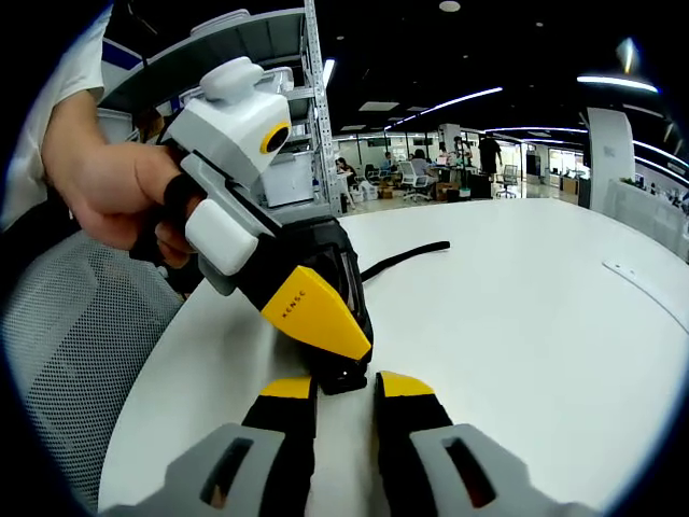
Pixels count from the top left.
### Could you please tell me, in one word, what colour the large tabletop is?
White

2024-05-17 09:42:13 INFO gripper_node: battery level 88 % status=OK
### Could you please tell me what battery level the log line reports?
The battery level is 88 %.

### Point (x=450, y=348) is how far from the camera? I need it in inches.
It's about 5.3 inches away.

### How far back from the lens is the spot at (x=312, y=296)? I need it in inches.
Looks like 3.5 inches.

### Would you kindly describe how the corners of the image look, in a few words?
Dark, with rounded vignetting

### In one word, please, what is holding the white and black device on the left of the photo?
Hand

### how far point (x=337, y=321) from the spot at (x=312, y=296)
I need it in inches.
Around 0.6 inches, point to point.

